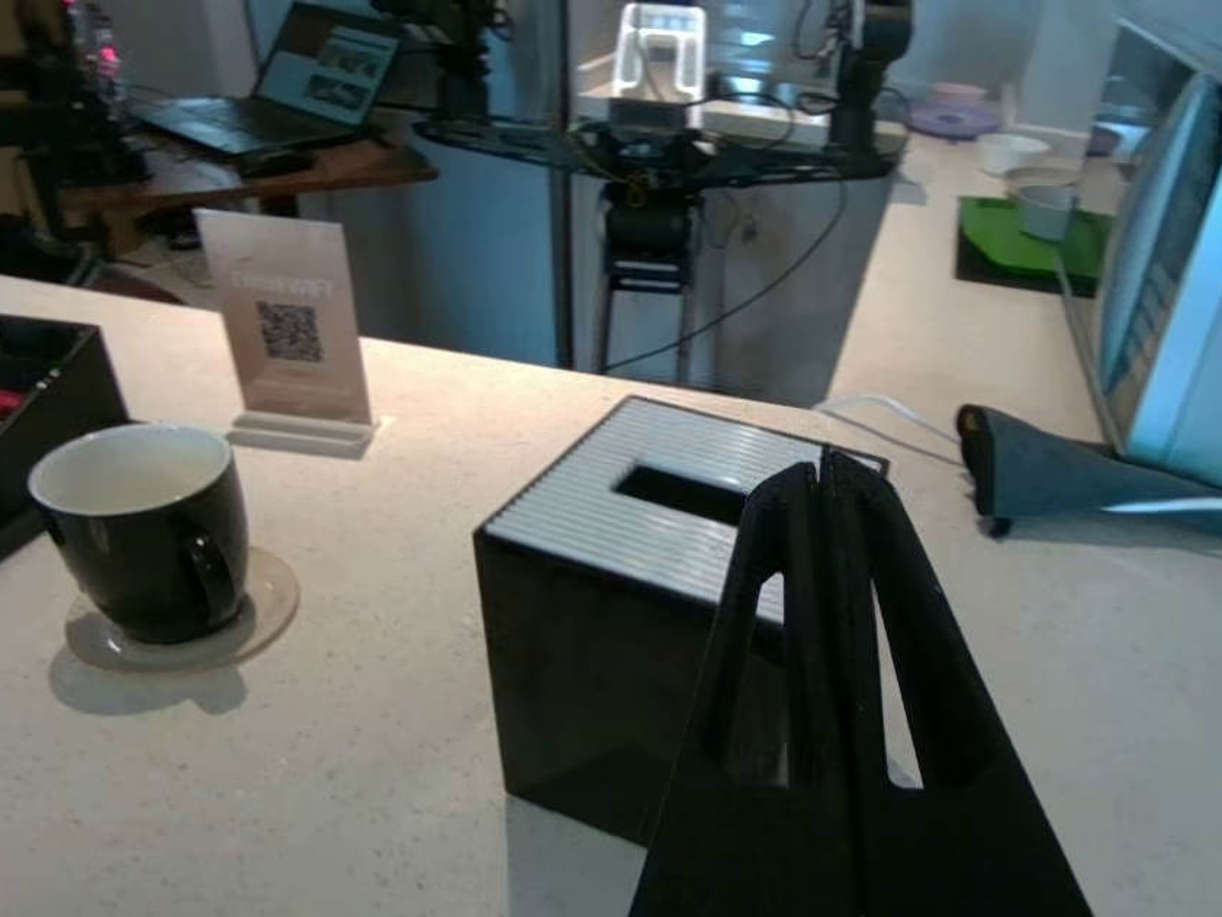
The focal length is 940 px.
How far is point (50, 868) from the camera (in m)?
0.390
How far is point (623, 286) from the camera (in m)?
1.574
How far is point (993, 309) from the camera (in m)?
1.003
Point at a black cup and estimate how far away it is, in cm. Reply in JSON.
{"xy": [144, 530], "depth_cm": 44.8}
